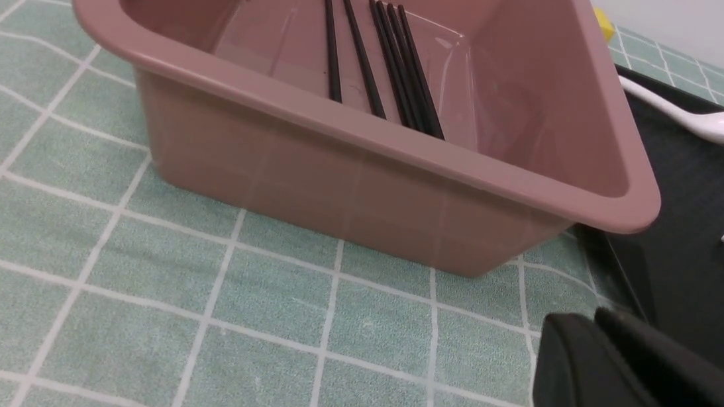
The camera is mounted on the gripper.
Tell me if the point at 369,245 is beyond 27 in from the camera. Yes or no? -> No.
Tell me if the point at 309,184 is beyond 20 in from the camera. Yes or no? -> No.
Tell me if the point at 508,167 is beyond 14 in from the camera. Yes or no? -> No.
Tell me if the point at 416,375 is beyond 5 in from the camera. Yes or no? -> Yes.
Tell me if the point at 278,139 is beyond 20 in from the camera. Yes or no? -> No.
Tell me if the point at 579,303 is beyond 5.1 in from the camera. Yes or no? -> Yes.
